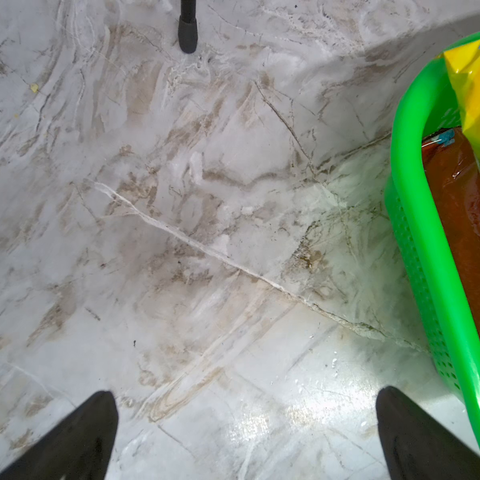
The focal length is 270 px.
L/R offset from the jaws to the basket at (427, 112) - 10.5 cm to the right
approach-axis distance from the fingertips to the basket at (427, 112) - 11.0 cm
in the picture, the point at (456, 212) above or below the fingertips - above
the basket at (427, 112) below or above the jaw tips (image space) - above
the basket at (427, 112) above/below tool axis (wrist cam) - 8.4 cm up
